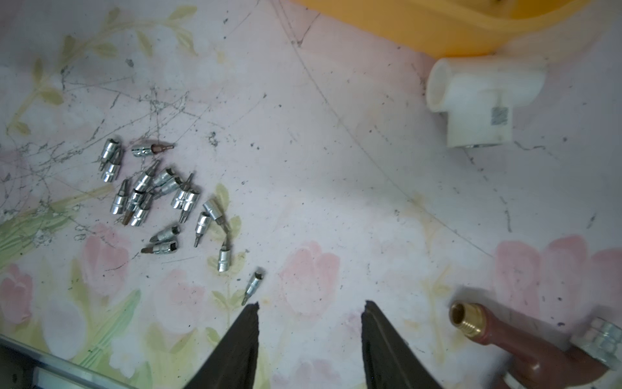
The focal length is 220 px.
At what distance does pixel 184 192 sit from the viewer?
206 mm

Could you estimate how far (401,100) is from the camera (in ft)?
0.60

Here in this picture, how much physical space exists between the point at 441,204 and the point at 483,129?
64 millimetres

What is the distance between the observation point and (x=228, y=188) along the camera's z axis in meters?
0.21

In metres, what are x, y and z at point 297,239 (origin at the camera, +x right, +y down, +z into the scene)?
(-0.010, 0.043, 0.203)

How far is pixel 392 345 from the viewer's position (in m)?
0.07

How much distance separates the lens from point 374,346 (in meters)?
0.07

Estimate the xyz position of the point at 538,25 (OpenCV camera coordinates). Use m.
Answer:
(0.116, -0.077, 0.109)

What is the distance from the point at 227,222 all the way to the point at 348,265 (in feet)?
0.40

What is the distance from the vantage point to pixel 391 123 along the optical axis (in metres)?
0.18

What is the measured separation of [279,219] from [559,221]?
22.9cm

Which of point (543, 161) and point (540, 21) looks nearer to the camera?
point (540, 21)

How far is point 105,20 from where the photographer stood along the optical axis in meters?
0.21

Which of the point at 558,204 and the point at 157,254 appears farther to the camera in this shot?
the point at 157,254

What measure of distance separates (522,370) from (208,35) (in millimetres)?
369

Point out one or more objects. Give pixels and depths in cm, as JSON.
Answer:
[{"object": "brown tap fitting", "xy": [537, 350], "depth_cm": 16.4}, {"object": "white pipe tee", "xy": [481, 101], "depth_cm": 14.1}]

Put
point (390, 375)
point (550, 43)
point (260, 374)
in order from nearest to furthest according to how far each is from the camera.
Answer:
point (390, 375), point (550, 43), point (260, 374)

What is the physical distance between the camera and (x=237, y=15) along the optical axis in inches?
7.70
